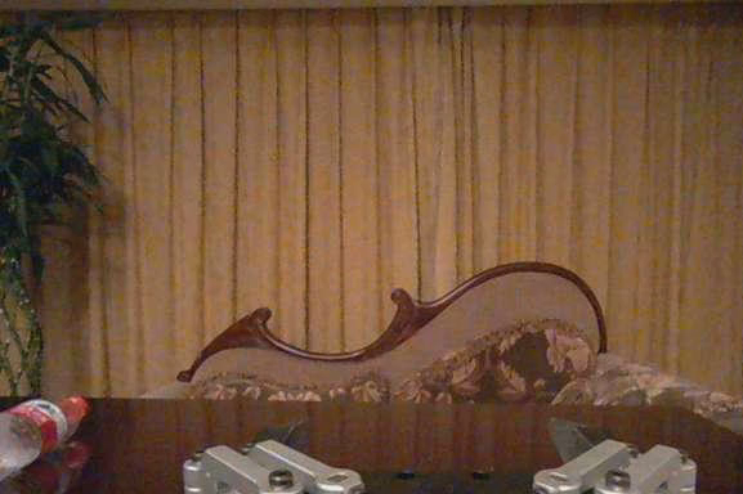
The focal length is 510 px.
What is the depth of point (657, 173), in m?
2.465
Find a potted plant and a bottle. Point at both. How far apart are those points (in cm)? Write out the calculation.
Potted plant: pixel (49, 179), depth ~ 201.7 cm
Bottle: pixel (35, 425), depth ~ 53.2 cm
Difference in the image plane ~ 123.5 cm
Depth difference = 201.7 - 53.2 = 148.5 cm
Distance = sqrt(difference in the image plane**2 + depth difference**2) = sqrt(123.5**2 + 148.5**2) = 193.1 cm
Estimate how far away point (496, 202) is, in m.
2.484
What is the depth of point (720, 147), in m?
2.444
